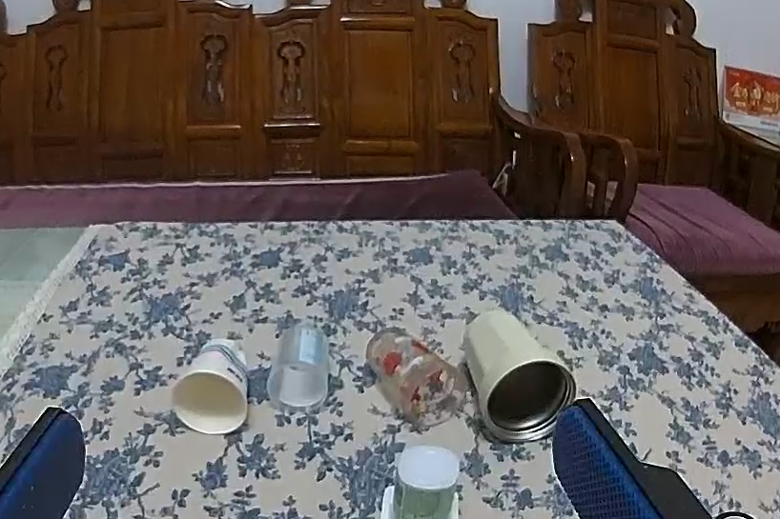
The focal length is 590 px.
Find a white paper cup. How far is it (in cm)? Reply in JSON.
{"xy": [213, 389], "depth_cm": 52.1}
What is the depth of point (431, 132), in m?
1.640
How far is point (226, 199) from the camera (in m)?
1.484
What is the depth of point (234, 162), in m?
1.647
